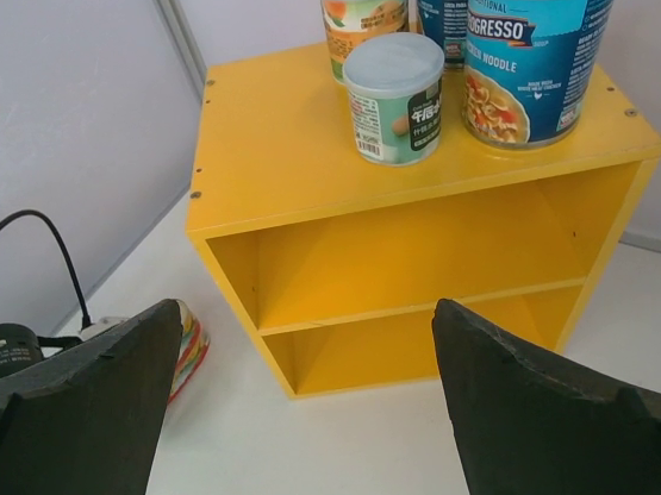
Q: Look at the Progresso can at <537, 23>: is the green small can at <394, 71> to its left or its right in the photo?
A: left
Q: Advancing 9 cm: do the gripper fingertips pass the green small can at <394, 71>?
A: no
